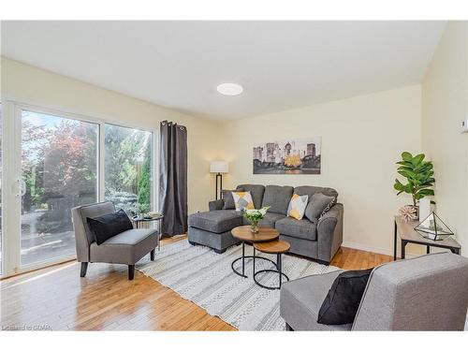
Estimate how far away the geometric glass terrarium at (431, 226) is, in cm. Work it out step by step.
Opposite edges: (431, 212), (453, 235)
True size ≈ 25.9 cm
Apparent size = √((453 - 431)² + (235 - 212)²) = 32 px
Focal length ≈ 210 px
Distance from the camera = focal length · true size / apparent size = 210 · 25.9 / 32 = 170.0 cm
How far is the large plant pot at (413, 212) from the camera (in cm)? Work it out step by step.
Opposite edges: (412, 204), (412, 220)
True size ≈ 17.4 cm
Apparent size = 220 - 204 = 16 px
Distance from the camera = focal length · true size / apparent size = 210 · 17.4 / 16 = 228.4 cm
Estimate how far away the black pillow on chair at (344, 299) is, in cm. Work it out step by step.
Opposite edges: (372, 268), (318, 323)
True size ≈ 36.6 cm
Apparent size = √((372 - 318)² + (323 - 268)²) = 77 px
Distance from the camera = focal length · true size / apparent size = 210 · 36.6 / 77 = 99.8 cm
